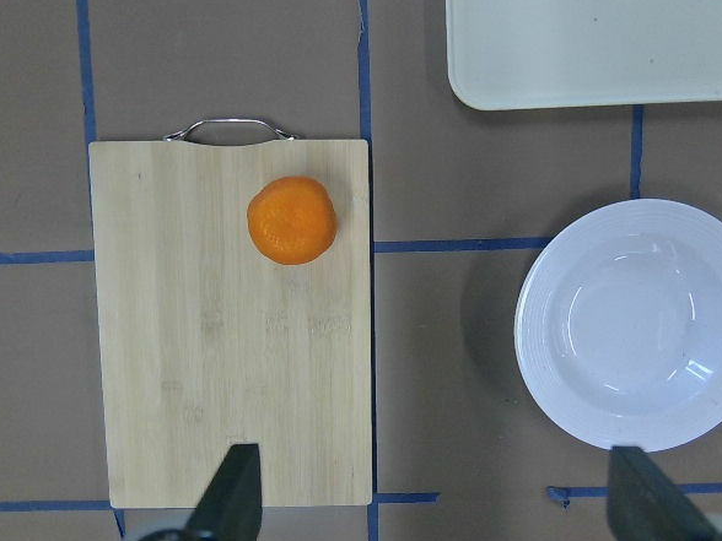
Prompt: what depth is point (565, 337) at
Use meters.
Response: 0.505

Prompt: Can you tell how far the white round plate located at (640, 324) is from the camera (meters)?
Response: 0.511

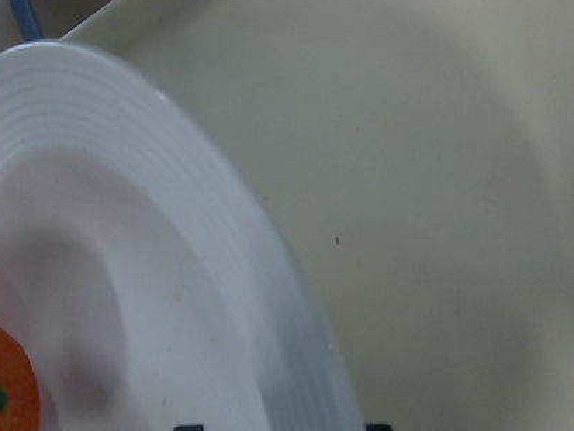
Prompt: what depth is point (94, 342) at
Use meters.
Response: 0.233

Prompt: Can you tell how far the tray located at (483, 144) is from the camera (meters)?
Response: 0.171

